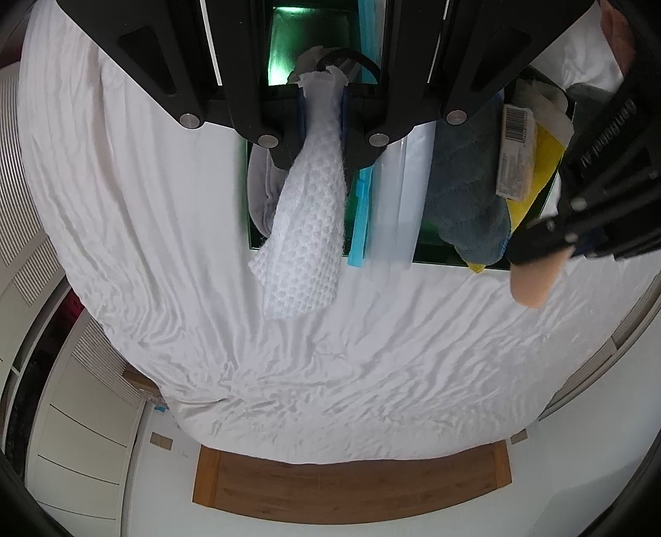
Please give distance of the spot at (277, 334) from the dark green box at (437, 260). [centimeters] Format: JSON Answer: {"result_cm": 19.4}
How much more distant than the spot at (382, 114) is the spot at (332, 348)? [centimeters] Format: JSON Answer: {"result_cm": 23.7}
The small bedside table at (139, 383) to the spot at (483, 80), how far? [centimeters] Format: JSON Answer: {"result_cm": 140.5}
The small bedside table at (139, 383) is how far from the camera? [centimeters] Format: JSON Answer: {"result_cm": 88.4}
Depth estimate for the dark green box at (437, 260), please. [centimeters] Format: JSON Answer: {"result_cm": 20.9}
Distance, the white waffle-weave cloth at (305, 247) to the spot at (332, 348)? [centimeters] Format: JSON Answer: {"result_cm": 24.4}
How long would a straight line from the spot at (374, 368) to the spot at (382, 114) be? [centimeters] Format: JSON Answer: {"result_cm": 34.7}
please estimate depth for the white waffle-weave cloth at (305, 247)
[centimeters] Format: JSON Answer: {"result_cm": 9.2}
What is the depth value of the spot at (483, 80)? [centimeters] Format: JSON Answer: {"result_cm": 4.7}
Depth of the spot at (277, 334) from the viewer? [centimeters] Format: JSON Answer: {"result_cm": 29.2}
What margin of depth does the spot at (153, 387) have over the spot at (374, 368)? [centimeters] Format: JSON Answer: {"result_cm": 54.8}
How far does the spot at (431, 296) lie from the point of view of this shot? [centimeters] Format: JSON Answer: {"result_cm": 24.0}
